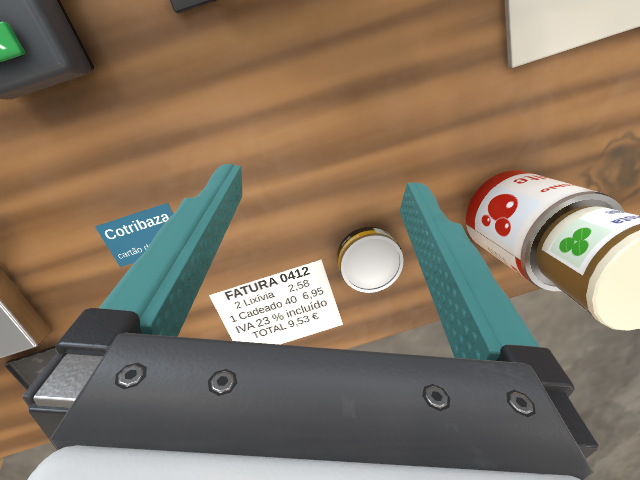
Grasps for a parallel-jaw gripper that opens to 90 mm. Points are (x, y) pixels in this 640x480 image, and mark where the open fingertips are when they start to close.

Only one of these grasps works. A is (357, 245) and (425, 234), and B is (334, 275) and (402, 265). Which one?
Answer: B

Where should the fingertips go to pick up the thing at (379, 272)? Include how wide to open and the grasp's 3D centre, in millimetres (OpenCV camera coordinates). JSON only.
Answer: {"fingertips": [[335, 272], [399, 238]], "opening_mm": 90, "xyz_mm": [58, 19, 409]}

